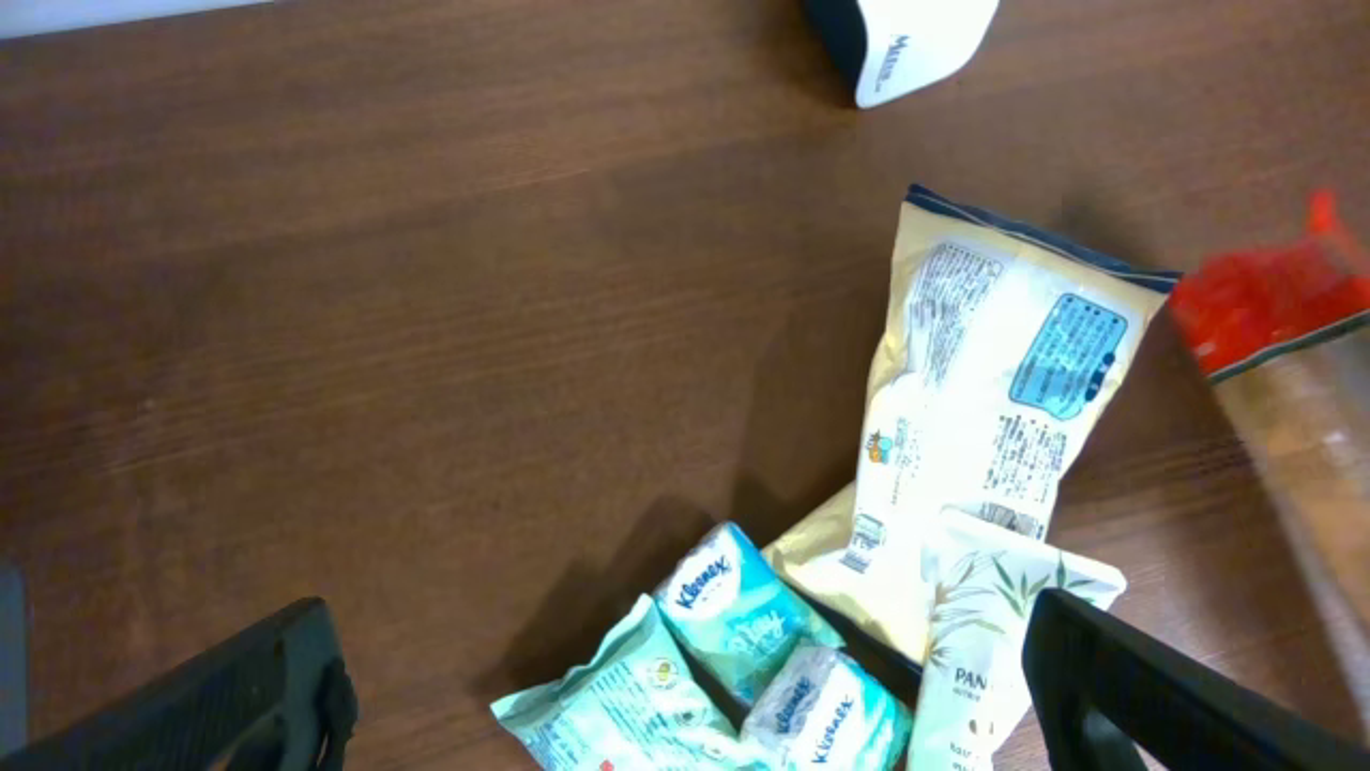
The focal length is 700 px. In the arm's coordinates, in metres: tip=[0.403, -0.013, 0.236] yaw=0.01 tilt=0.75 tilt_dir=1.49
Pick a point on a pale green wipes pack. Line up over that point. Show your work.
Pale green wipes pack: pixel (626, 716)
Where the gripper would land: (644, 608)
Gap right in the picture ≈ -0.006 m
Gap up in the picture ≈ -0.043 m
Picture right, in the arm's axes = (cos(yaw), sin(yaw)) = (cos(0.01), sin(0.01)) = (1.000, 0.010)
Picture up, in the arm's axes = (-sin(yaw), cos(yaw)) = (-0.010, 1.000)
Move = gap right × picture right + gap up × picture up = -0.006 × (1.000, 0.010) + (-0.043) × (-0.010, 1.000) = (-0.006, -0.043) m
New position = tip + move = (0.403, -0.013) + (-0.006, -0.043) = (0.397, -0.056) m
Length of the move = √((-0.006)² + (-0.043)²) = 0.043 m
Lined up to begin with (within 0.02 m)? 0.043 ≥ 0.02, so no
